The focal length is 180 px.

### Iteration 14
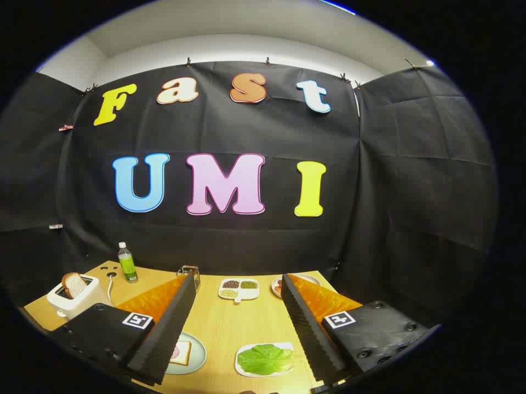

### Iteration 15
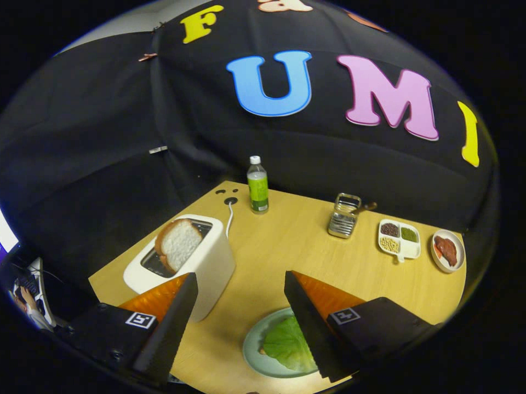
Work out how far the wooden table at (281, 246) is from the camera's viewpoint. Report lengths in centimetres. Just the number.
46.7
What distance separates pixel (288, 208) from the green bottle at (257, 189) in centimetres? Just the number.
15.3
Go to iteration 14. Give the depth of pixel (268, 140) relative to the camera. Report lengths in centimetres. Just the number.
82.7
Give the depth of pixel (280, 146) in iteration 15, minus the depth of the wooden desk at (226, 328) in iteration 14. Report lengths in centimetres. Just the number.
27.9
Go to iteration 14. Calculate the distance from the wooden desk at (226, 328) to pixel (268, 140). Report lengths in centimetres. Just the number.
88.5
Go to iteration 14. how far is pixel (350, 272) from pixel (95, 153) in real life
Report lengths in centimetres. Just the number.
170.5
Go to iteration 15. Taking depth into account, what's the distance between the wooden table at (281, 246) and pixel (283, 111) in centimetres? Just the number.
51.1
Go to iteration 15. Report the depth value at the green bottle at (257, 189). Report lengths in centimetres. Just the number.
55.0
